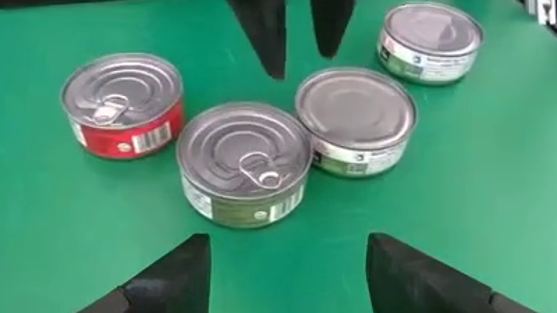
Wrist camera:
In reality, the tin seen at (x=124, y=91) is 80 mm wide.
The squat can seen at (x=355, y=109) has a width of 77 mm.
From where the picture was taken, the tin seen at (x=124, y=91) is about 319 mm away.
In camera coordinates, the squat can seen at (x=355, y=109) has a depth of 314 mm.
